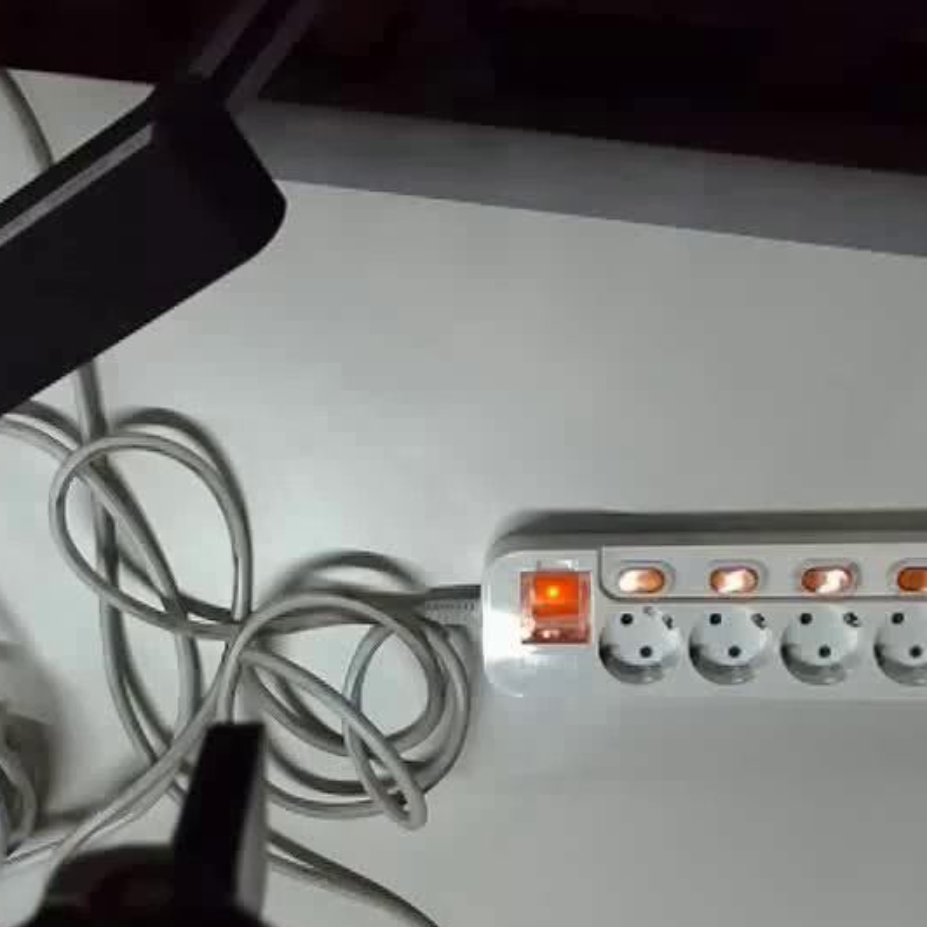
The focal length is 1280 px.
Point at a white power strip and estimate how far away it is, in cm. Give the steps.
Pixel: (776, 615)
Opposite edges: (835, 534), (835, 699)
Size in pixels = 699 − 534 = 165 px
Physical size ≈ 7.9 cm
Depth = focal length × physical size / size in pixels = 1280 × 7.9 / 165 = 61.3 cm
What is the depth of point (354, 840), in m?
0.692
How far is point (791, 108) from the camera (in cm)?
138.6
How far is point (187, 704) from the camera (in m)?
0.674
